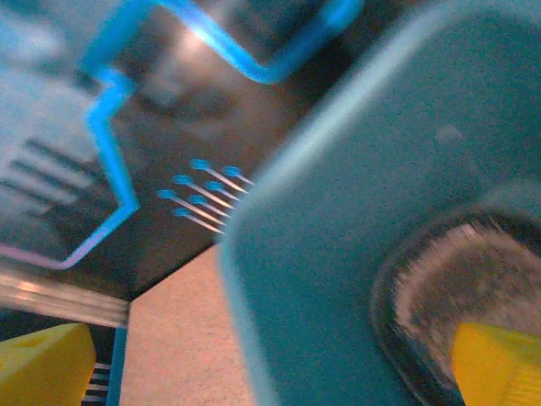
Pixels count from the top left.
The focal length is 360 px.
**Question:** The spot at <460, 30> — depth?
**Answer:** About 0.207 m

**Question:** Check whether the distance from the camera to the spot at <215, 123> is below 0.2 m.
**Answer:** No

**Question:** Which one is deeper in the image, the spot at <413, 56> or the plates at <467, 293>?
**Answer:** The plates at <467, 293>

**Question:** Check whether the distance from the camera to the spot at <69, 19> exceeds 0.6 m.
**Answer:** No

